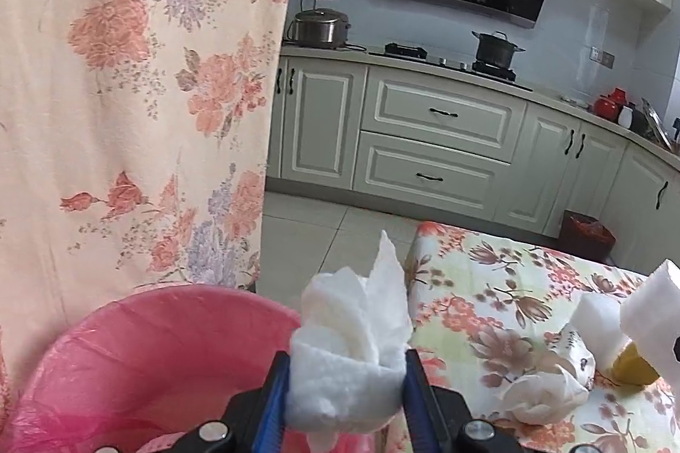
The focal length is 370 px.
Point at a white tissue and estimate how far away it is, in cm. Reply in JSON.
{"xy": [347, 370], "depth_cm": 10.7}
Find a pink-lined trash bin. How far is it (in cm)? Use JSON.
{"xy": [156, 362], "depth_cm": 29.6}
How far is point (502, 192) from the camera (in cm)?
166.2
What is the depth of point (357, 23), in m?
1.770
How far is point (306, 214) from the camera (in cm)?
178.4
